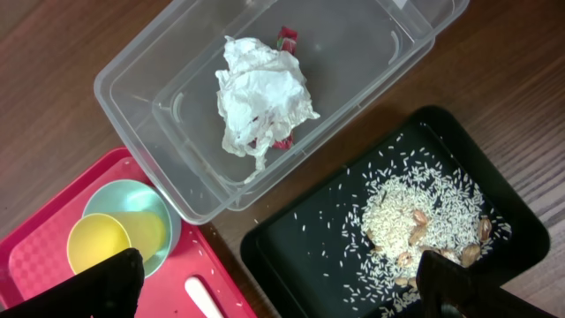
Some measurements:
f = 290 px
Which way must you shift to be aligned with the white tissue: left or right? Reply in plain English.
Aligning the TCP with the white tissue requires a shift to the left.

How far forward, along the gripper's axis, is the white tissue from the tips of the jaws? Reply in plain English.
The fingertips would come level with the white tissue after a forward move of 0.241 m.

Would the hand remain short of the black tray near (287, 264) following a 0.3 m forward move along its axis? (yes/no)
No.

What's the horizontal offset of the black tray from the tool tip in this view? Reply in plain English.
For the fingers to line up with the black tray, the hand should shift 0.008 m right.

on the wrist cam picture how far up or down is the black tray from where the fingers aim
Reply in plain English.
From the hand camera's perspective, the black tray is offset from the gripper centerline by 0.192 m down.

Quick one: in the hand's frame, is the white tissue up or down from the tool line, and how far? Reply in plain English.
In the end effector frame, the vertical misalignment between the approach axis and the white tissue is 0.005 m up.

